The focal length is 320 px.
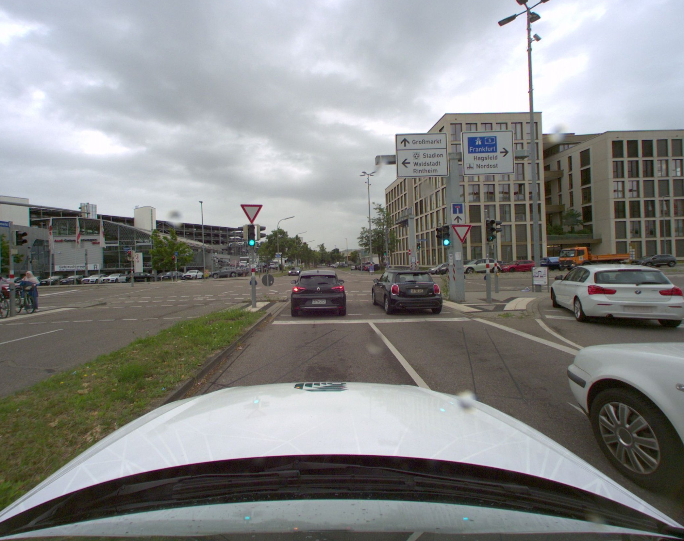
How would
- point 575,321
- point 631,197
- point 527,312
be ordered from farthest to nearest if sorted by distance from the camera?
point 631,197 > point 527,312 > point 575,321

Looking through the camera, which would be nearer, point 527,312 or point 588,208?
point 527,312

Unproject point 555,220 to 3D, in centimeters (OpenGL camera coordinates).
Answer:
(4505, 1056, -7166)

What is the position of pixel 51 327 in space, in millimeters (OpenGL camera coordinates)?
(-8257, -1601, -8339)

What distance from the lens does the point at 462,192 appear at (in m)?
56.2

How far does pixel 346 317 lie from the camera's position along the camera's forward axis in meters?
9.57

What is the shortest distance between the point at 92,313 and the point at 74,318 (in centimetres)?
128

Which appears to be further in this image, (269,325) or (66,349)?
(269,325)

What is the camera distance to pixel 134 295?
752 inches

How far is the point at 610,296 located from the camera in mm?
7687

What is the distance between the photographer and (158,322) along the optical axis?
8881 millimetres

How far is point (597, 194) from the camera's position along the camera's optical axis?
2429 inches

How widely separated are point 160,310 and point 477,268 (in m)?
29.5

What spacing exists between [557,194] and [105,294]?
81200mm

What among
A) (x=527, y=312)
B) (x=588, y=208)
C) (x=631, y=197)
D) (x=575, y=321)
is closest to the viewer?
(x=575, y=321)

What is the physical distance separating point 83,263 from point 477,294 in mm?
66602

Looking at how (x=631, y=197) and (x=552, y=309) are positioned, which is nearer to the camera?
(x=552, y=309)

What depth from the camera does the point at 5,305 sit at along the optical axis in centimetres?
1046

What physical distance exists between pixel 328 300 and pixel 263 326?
2038 mm

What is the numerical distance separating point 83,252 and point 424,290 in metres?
67.2

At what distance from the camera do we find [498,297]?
1418 centimetres

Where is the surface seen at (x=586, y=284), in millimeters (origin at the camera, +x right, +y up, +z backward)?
(5880, -331, -8283)

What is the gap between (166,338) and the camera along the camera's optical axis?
6.08 metres
